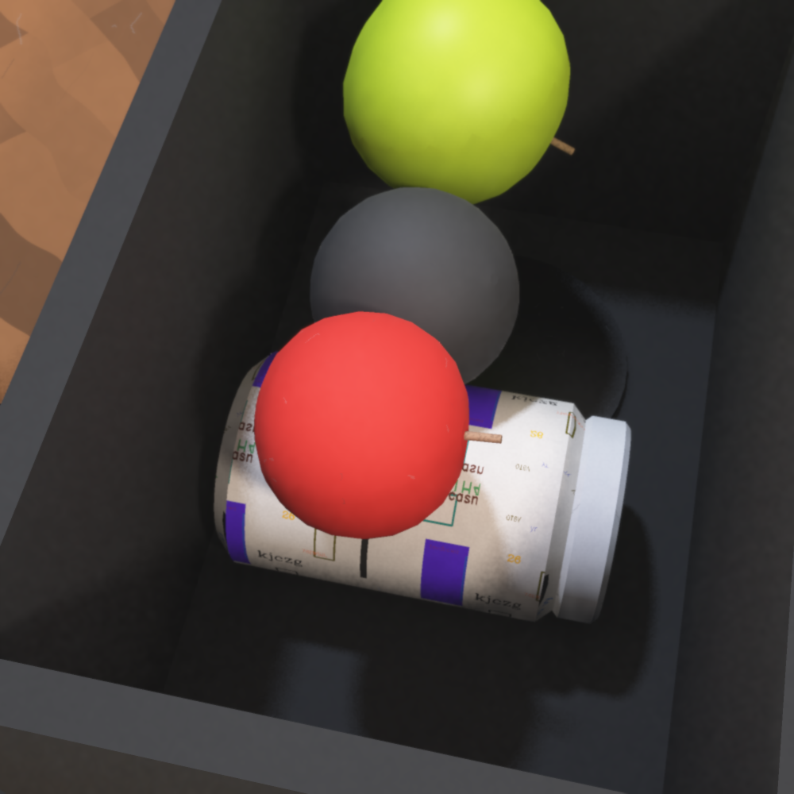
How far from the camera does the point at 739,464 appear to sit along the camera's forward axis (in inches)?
14.57

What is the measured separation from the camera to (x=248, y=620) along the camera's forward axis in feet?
1.45

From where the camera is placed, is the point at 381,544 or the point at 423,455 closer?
the point at 423,455

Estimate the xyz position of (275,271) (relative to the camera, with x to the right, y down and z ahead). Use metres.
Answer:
(-0.048, -0.049, 0.483)

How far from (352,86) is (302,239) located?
5.20 inches

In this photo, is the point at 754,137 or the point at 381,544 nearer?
the point at 381,544

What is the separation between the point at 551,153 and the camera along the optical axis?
495 millimetres

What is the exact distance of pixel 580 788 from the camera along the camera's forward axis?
0.25m

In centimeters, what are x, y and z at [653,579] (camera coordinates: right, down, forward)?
(9.3, 6.6, 44.6)

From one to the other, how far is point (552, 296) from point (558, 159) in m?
0.06

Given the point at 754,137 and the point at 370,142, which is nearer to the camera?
the point at 370,142

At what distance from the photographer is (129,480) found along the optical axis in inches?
14.02

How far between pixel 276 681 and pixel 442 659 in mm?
58

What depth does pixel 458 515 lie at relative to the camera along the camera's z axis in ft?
1.27

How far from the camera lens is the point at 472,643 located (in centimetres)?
43.6

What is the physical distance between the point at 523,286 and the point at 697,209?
7.8 centimetres

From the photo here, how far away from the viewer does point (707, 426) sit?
1.516 ft

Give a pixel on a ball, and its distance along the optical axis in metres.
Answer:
(422, 271), 0.361 metres
